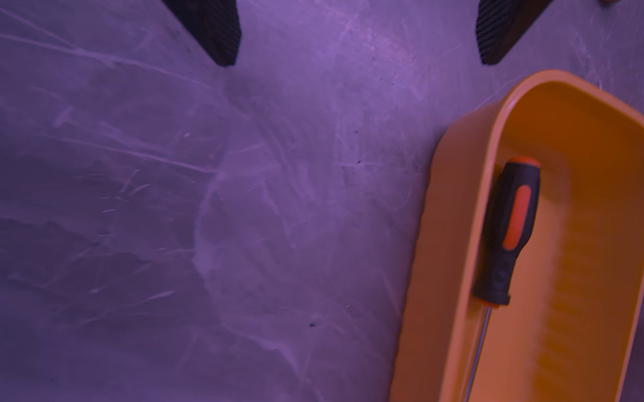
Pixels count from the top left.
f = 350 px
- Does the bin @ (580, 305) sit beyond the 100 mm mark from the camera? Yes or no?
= Yes.
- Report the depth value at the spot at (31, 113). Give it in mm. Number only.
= 167
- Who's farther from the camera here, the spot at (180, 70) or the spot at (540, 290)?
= spot at (540, 290)
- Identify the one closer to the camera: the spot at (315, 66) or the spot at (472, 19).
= spot at (315, 66)
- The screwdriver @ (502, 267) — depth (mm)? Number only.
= 228
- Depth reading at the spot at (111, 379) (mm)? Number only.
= 175
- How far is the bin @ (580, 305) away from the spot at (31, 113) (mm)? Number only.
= 352
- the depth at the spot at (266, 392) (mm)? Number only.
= 200
